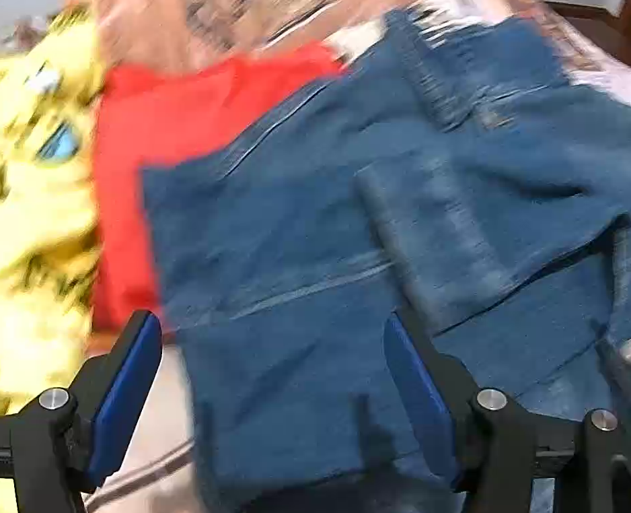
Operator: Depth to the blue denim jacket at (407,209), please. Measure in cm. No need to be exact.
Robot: Estimated at 22 centimeters.
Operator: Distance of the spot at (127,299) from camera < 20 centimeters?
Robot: no
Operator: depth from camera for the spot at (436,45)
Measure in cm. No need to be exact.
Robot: Close to 28 centimeters.
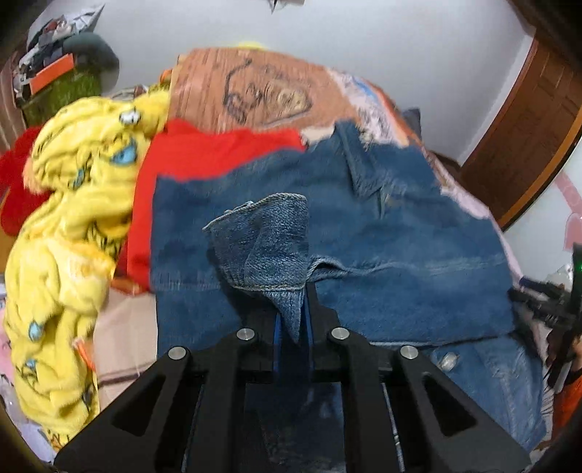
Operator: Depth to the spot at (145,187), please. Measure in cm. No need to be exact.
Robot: Estimated at 21 centimeters.
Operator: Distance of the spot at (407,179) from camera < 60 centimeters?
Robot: yes
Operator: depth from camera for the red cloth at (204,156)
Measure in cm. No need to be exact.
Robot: Close to 25 centimeters.
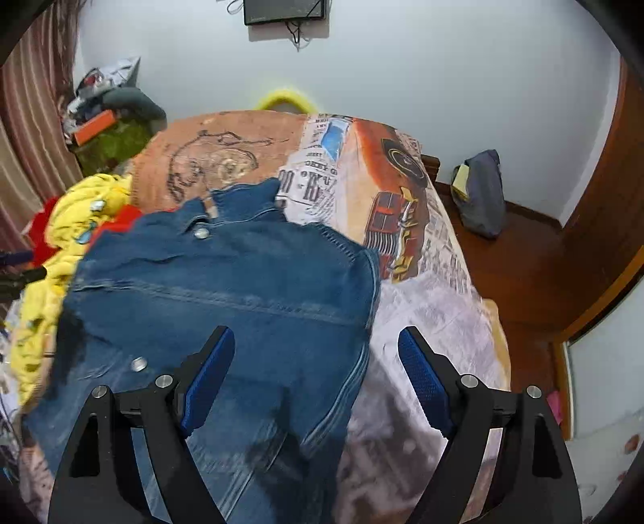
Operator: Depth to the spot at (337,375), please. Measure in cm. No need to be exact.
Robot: Estimated at 20 centimeters.
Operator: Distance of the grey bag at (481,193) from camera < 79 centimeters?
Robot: no
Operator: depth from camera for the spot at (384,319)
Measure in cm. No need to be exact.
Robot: Close to 27 centimeters.
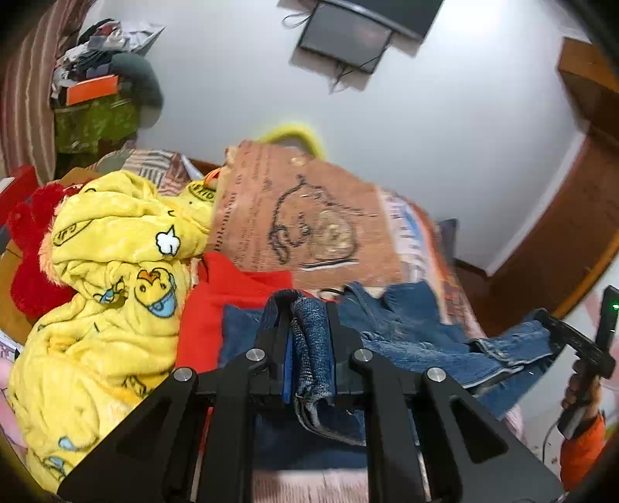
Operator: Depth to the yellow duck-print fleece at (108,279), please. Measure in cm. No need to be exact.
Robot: Estimated at 23 centimeters.
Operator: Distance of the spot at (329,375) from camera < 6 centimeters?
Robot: no
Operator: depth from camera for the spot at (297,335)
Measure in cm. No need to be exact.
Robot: Close to 9 centimeters.
